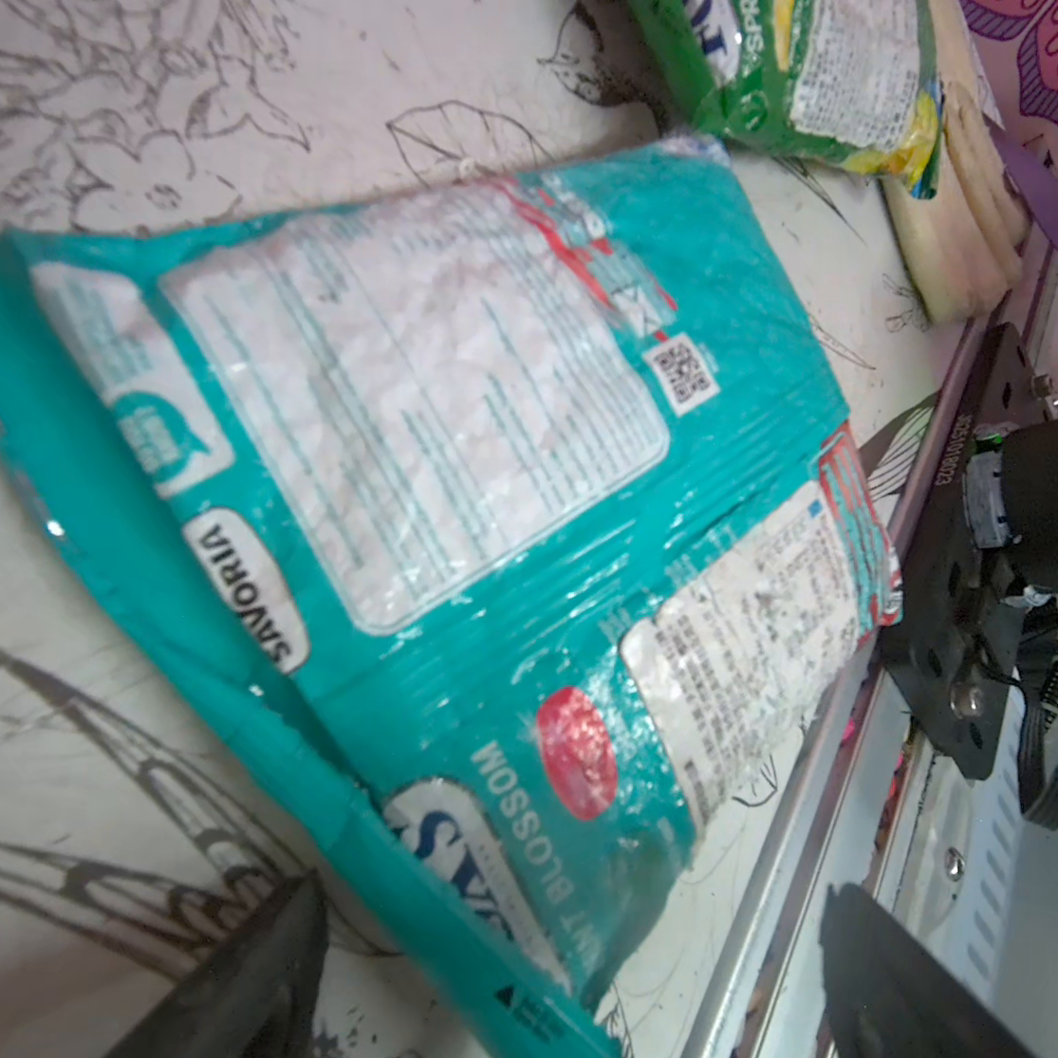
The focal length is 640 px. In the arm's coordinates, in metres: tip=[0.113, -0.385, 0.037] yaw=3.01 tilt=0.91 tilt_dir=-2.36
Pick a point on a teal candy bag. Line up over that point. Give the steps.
Teal candy bag: at (434, 493)
Where the gripper would land: (575, 918)
Offset right in the image: about -0.027 m
Offset up in the image: about 0.057 m
Image right, in the arm's axes = (cos(yaw), sin(yaw)) = (cos(3.01), sin(3.01)) = (-0.991, 0.131)
Image up, in the arm's axes = (-sin(yaw), cos(yaw)) = (-0.131, -0.991)
Move = offset right * image right + offset up * image up = -0.027 * (-0.991, 0.131) + 0.057 * (-0.131, -0.991) = (0.019, -0.060) m
Target = tip + move = (0.113, -0.385) + (0.019, -0.060) = (0.132, -0.445) m
Distance to move = sqrt(0.019^2 + (-0.060)^2) = 0.063 m
Lined up already (within 0.02 m)? 0.063 >= 0.02, so no
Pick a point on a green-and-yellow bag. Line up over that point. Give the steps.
Green-and-yellow bag: at (807, 67)
Where the gripper would land: (575, 918)
Offset right in the image: about 0.068 m
Offset up in the image: about 0.179 m
Image right, in the arm's axes = (cos(yaw), sin(yaw)) = (cos(3.01), sin(3.01)) = (-0.991, 0.131)
Image up, in the arm's axes = (-sin(yaw), cos(yaw)) = (-0.131, -0.991)
Move = offset right * image right + offset up * image up = 0.068 * (-0.991, 0.131) + 0.179 * (-0.131, -0.991) = (-0.091, -0.168) m
Target = tip + move = (0.113, -0.385) + (-0.091, -0.168) = (0.022, -0.553) m
Distance to move = sqrt((-0.091)^2 + (-0.168)^2) = 0.191 m
Lined up already (within 0.02 m)? 0.191 >= 0.02, so no
